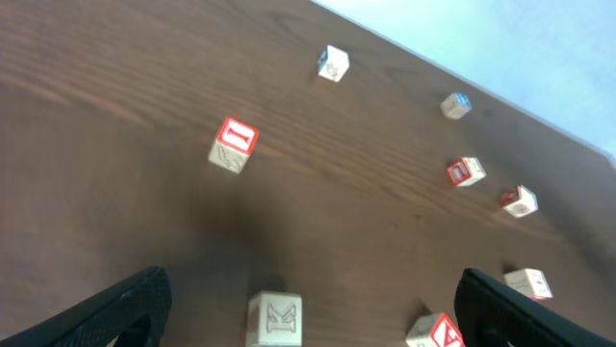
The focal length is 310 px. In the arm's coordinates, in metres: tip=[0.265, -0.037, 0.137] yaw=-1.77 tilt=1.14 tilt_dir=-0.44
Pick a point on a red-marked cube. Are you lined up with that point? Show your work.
Red-marked cube: at (465, 172)
Spot straight below the gripper: (203, 342)
Error right in the image: about 0.296 m
Error up in the image: about 0.220 m
Image right, in the arm's axes = (cos(yaw), sin(yaw)) = (cos(-1.77), sin(-1.77)) = (-0.198, -0.980)
Image up, in the arm's axes = (-sin(yaw), cos(yaw)) = (0.980, -0.198)
Move = error right * image right + error up * image up = 0.296 * (-0.198, -0.980) + 0.220 * (0.980, -0.198) = (0.157, -0.334) m
Target = tip + move = (0.265, -0.037) + (0.157, -0.334) = (0.422, -0.371) m
Distance to move = sqrt(0.157^2 + (-0.334)^2) = 0.369 m
Lined up (within 0.02 m)? 0.369 >= 0.02, so no
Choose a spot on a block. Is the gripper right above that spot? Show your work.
Block: at (238, 135)
Spot straight below the gripper: (203, 342)
Error right in the image: about -0.008 m (as if seen from straight overhead; perspective puts the point's pixel right of the landing spot)
Error up in the image: about 0.151 m
Image right, in the arm's axes = (cos(yaw), sin(yaw)) = (cos(-1.77), sin(-1.77)) = (-0.198, -0.980)
Image up, in the arm's axes = (-sin(yaw), cos(yaw)) = (0.980, -0.198)
Move = error right * image right + error up * image up = -0.008 * (-0.198, -0.980) + 0.151 * (0.980, -0.198) = (0.150, -0.022) m
Target = tip + move = (0.265, -0.037) + (0.150, -0.022) = (0.415, -0.059) m
Distance to move = sqrt(0.150^2 + (-0.022)^2) = 0.152 m
Lined up (within 0.02 m)? 0.152 >= 0.02, so no
